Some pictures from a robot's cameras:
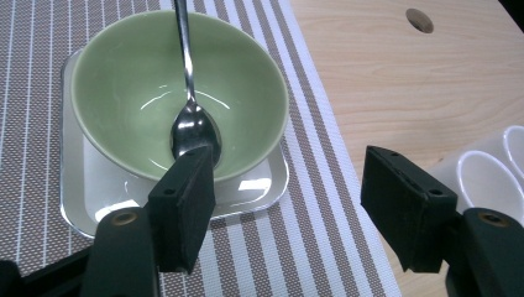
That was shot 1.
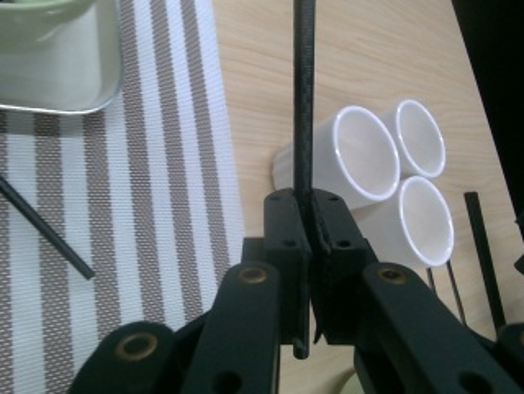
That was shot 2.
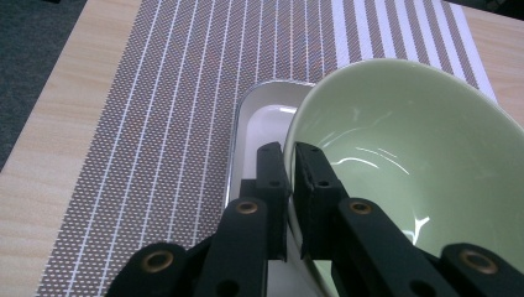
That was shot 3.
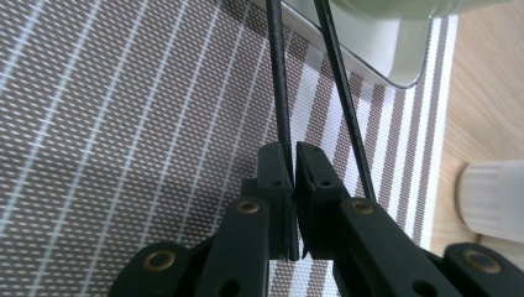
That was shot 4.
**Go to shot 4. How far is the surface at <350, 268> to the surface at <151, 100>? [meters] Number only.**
0.09

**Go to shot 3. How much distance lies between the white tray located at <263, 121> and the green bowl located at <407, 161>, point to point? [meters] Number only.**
0.10

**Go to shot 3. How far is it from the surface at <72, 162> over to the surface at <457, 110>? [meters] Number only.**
0.21

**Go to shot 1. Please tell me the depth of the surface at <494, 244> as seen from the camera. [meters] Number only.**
0.06

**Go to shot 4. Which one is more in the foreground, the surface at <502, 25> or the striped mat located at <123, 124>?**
striped mat located at <123, 124>

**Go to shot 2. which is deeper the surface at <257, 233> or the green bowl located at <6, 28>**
surface at <257, 233>

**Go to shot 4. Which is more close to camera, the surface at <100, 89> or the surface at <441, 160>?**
surface at <100, 89>

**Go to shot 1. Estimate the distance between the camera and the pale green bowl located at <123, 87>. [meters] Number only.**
0.18

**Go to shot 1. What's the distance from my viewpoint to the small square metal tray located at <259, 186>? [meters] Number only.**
0.21

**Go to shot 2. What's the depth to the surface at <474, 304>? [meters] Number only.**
0.38

